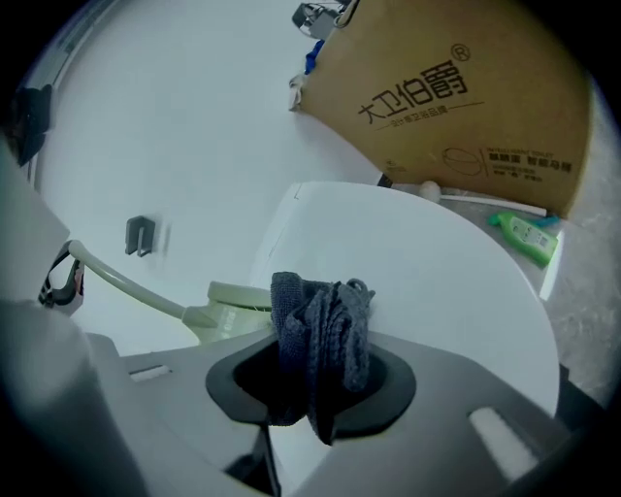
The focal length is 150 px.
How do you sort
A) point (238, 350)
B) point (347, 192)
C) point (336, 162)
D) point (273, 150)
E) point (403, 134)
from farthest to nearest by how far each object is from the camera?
point (336, 162), point (273, 150), point (403, 134), point (347, 192), point (238, 350)

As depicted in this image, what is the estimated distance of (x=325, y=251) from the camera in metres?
0.181

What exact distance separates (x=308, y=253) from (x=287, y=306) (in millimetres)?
137

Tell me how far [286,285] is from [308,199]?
245 millimetres

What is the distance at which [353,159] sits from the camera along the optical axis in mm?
617

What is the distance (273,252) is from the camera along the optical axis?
390 millimetres

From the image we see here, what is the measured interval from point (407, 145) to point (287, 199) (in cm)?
45.1

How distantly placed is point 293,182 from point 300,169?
63 mm

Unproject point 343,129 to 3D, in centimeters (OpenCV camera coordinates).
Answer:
(12.9, -51.1, 49.2)

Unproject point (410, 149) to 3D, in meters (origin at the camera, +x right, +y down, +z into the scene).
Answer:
(0.342, -0.360, 0.385)

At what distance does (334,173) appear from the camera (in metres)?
0.625

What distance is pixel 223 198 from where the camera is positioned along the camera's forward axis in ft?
1.756

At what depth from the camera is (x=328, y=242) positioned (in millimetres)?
183

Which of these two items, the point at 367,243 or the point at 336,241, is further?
the point at 336,241

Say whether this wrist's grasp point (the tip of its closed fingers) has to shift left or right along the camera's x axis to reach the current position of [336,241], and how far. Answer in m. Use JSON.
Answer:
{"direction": "right", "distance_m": 0.036}

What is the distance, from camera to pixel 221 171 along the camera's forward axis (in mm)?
488

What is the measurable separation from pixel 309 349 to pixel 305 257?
0.158 m

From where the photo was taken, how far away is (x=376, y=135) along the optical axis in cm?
42.2

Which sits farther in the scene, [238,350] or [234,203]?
[234,203]

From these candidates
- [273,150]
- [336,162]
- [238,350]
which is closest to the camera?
[238,350]

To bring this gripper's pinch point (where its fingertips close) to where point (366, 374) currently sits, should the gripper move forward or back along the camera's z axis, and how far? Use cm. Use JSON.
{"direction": "back", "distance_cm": 4.7}

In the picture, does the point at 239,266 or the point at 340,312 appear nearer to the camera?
the point at 340,312

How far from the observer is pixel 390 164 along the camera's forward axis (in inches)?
21.95

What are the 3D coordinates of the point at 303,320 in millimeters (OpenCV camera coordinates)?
(-5, 39, 80)

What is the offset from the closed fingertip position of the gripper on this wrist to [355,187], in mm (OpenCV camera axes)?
(61, -133, 60)

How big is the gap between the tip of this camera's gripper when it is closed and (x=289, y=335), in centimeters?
3.4

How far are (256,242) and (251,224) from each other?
0.085 m
